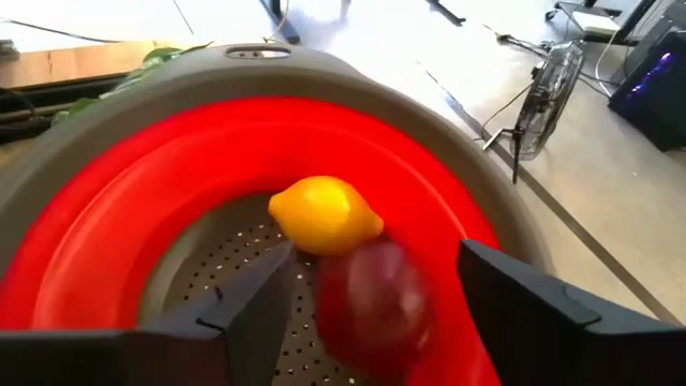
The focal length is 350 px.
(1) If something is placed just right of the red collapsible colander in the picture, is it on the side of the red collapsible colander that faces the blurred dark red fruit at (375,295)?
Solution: yes
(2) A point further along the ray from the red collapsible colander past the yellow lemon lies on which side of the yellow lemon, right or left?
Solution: right
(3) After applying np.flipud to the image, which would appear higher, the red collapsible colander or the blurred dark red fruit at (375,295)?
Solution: the blurred dark red fruit
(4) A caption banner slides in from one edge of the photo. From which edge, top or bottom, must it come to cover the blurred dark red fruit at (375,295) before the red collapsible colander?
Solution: bottom
